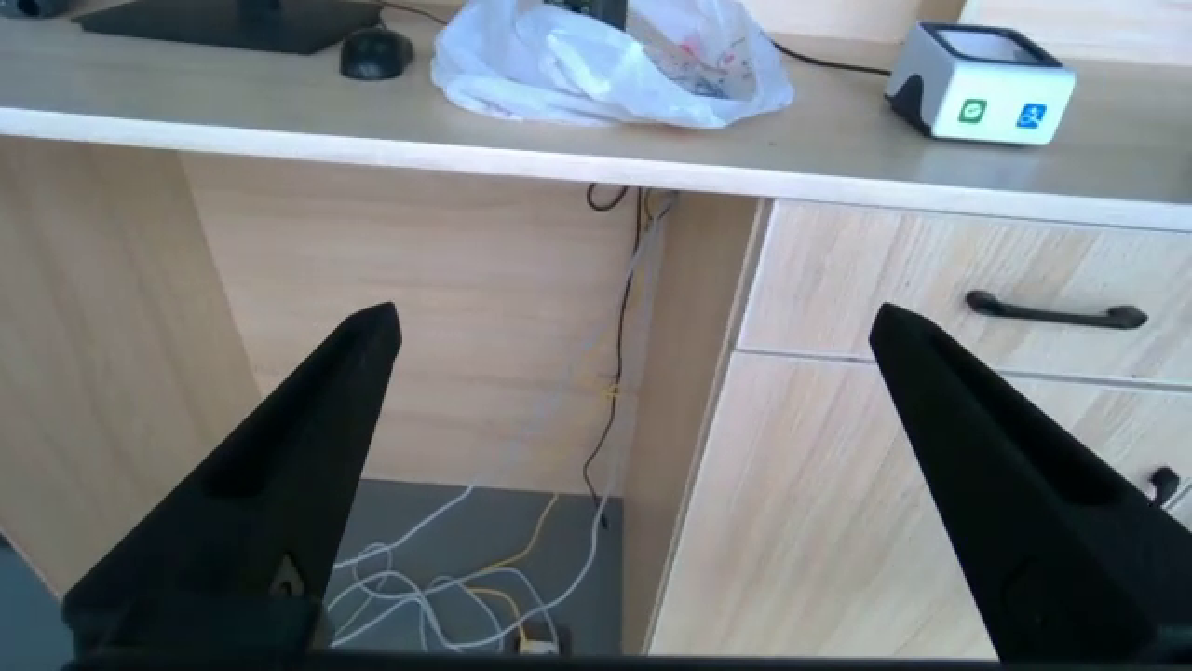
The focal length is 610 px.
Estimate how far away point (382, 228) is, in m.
0.933
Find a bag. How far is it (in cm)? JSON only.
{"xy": [531, 62], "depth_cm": 41.0}
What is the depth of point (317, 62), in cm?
53.1
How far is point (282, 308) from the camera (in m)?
1.034
